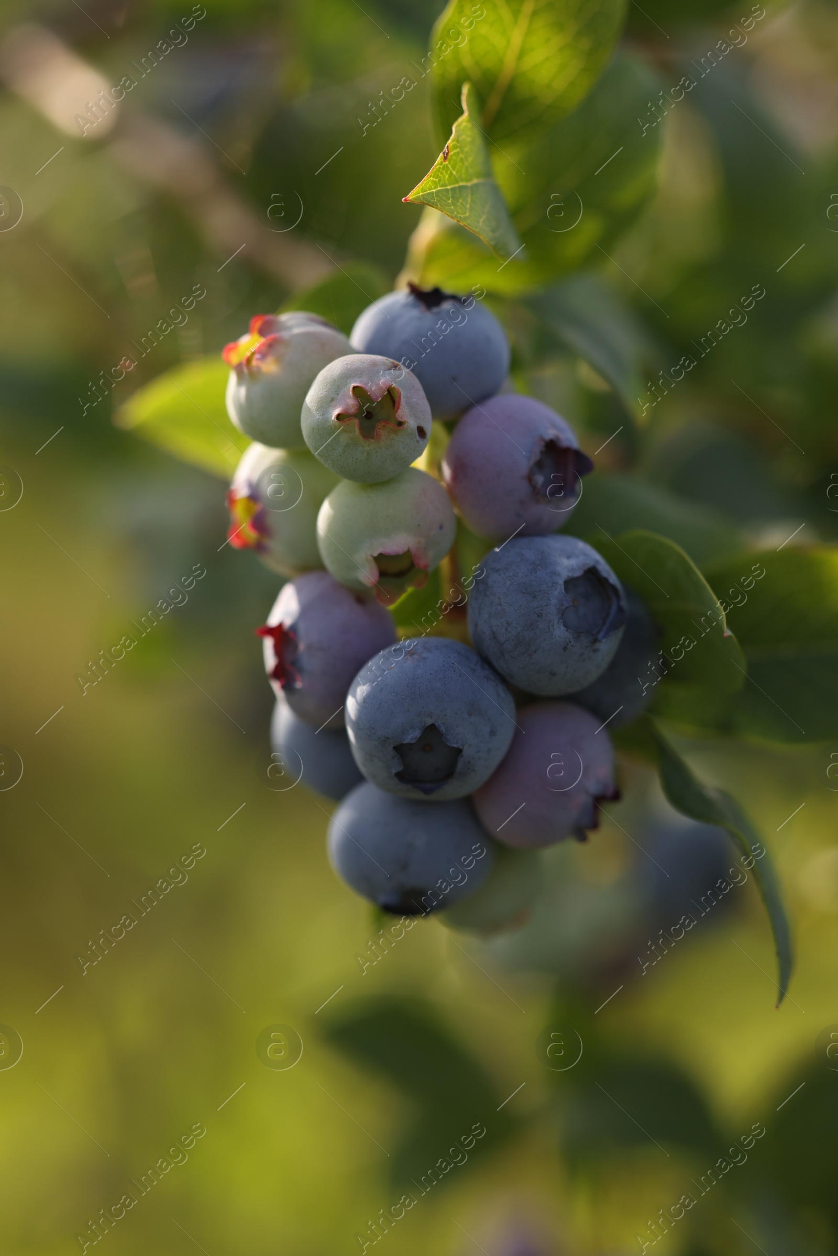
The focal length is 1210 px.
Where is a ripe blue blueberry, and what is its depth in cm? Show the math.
Location: (429, 719)
Edges: (347, 707), (513, 731)
Span in pixels = √((513 - 347)² + (731 - 707)²) = 168 px
True span ≈ 1.5 cm
Distance from the camera = focal length · true span / span in pixels = 1210 · 1.5 / 168 = 10.8 cm
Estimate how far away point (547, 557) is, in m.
0.107
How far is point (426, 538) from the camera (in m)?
0.105
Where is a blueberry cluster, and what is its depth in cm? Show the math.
Location: (381, 537)
Edges: (361, 317), (506, 924)
Span in pixels = √((506 - 361)² + (924 - 317)²) = 624 px
True span ≈ 5.7 cm
Distance from the camera = focal length · true span / span in pixels = 1210 · 5.7 / 624 = 11.1 cm
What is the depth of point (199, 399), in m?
0.141
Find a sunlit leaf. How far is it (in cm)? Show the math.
Location: (717, 815)
Edges: (640, 718), (791, 974)
Span in pixels = √((791 - 640)² + (974 - 718)²) = 297 px
True span ≈ 2.9 cm
Distance from the camera = focal length · true span / span in pixels = 1210 · 2.9 / 297 = 11.8 cm
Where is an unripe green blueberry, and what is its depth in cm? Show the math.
Location: (386, 533)
Edges: (320, 555), (452, 508)
Span in pixels = √((452 - 320)² + (555 - 508)²) = 140 px
True span ≈ 1.2 cm
Distance from the camera = focal length · true span / span in pixels = 1210 · 1.2 / 140 = 10.4 cm
